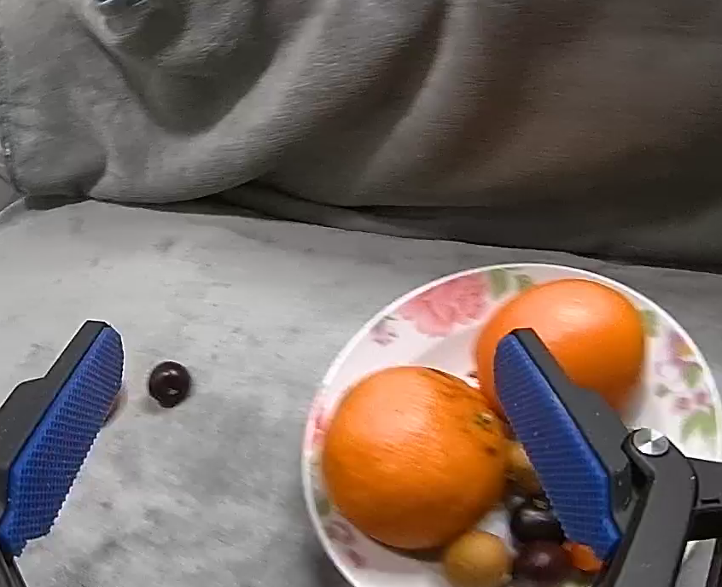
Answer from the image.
### From the camera's point of view, how much farther is the surface at (175, 101) than the surface at (707, 398)? Answer in cm. Return JSON.
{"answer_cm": 13}

### Depth-wise, the surface at (440, 188) or the surface at (577, 115): which comes first? Return JSON.
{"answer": "surface at (577, 115)"}

### Please tell me the depth of the surface at (418, 72) as seen from the camera. Answer in cm. Return JSON.
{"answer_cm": 24}

### Which is more close to camera, the surface at (12, 494) or the surface at (17, 377)? Return JSON.
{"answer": "surface at (12, 494)"}

### Report the point-to-point distance between the surface at (175, 101) and the surface at (440, 188). Answer in cm. Return JSON.
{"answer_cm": 19}

### Compute the norm of the vector from the surface at (418, 72) to the surface at (17, 377). Answer in cm. Return JSON.
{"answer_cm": 31}

### Roughly how far is the surface at (707, 398) from the surface at (577, 115) in the actual scene? Answer in cm. Return JSON.
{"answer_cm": 14}

